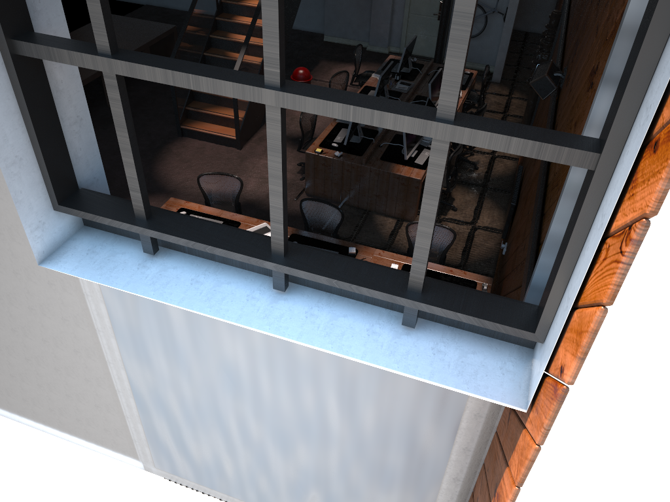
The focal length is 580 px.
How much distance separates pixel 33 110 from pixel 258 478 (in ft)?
11.1

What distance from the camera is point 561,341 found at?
79.5 inches

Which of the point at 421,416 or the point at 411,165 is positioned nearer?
the point at 421,416

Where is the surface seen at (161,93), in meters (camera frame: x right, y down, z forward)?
(-3.38, -3.08, 11.35)

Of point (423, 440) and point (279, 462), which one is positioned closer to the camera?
point (423, 440)

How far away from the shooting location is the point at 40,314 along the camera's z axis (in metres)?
4.29

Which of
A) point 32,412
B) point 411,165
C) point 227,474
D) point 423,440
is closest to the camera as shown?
point 423,440

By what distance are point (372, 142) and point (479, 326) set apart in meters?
6.66

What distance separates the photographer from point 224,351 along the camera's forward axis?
3772mm

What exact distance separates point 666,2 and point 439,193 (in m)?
0.89

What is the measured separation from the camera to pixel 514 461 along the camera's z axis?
7.75 ft

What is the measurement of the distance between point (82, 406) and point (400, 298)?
12.3 ft

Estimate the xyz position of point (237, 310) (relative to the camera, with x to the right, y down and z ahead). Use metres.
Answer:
(-0.44, 0.27, 2.65)

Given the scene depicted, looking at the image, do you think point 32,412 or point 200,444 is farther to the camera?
point 32,412

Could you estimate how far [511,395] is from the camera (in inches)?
92.3

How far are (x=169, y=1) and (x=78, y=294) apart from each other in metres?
13.3

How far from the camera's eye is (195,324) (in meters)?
3.70

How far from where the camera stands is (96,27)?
85.2 inches

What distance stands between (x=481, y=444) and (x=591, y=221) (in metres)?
2.00

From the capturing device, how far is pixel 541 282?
8.56ft

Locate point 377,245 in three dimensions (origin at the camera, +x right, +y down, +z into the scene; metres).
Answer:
(0.58, -0.08, 8.03)

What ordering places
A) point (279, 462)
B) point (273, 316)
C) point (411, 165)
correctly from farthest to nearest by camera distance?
point (411, 165)
point (279, 462)
point (273, 316)

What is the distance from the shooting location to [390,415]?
3.59 meters
